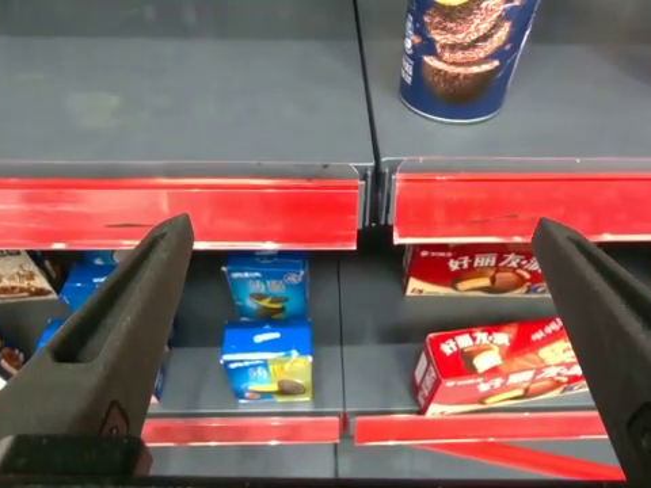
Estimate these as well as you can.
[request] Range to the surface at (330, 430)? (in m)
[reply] 0.58 meters.
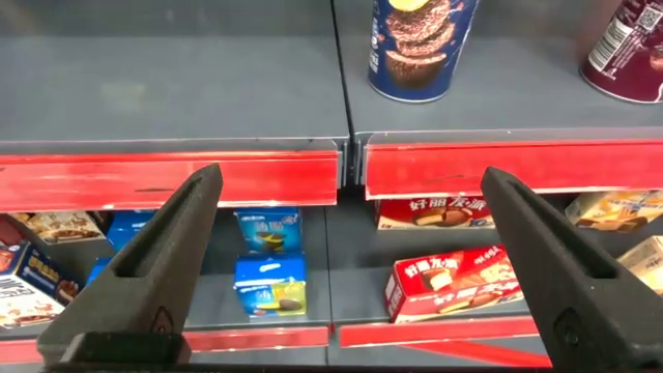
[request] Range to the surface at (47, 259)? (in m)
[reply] 0.49 meters.
